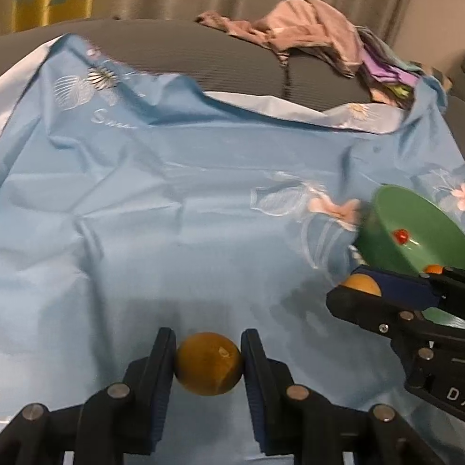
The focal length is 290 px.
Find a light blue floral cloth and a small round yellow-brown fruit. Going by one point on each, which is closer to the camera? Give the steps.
Light blue floral cloth: at (102, 204), depth ≈ 28.0 cm
Small round yellow-brown fruit: at (209, 361), depth ≈ 10.2 cm
Comparison: 10.2 < 28.0
Answer: small round yellow-brown fruit
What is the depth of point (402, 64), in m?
0.482
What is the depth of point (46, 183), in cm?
31.8
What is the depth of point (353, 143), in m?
0.543
